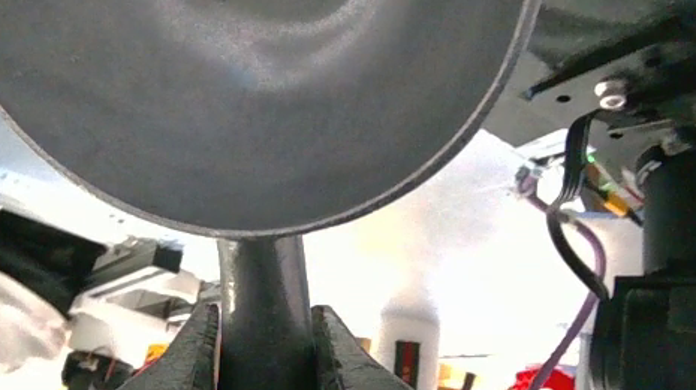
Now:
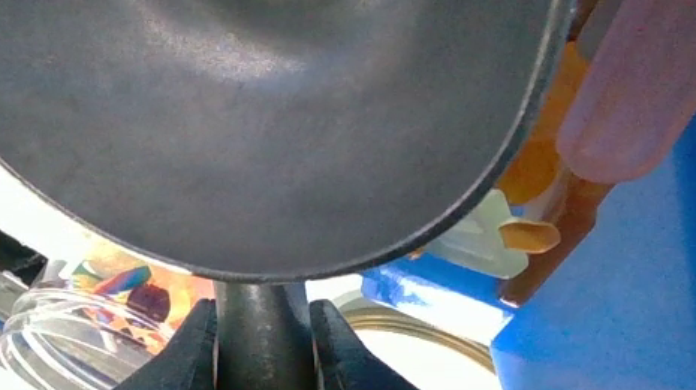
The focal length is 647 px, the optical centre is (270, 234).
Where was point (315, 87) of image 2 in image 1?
moved
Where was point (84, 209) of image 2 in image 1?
moved
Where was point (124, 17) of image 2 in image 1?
moved
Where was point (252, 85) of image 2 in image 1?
moved
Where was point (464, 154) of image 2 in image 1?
moved
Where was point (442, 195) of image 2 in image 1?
moved
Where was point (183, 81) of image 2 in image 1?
moved
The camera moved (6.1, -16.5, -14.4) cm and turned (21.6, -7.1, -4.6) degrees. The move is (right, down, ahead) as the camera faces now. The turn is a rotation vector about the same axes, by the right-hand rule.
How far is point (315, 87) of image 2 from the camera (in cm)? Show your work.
Same point in image 1: it moved, so can't triangulate
Depth by eye ≈ 10.4 cm
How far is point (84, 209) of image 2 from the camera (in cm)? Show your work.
Same point in image 1: it moved, so can't triangulate
Depth by eye ≈ 9.3 cm
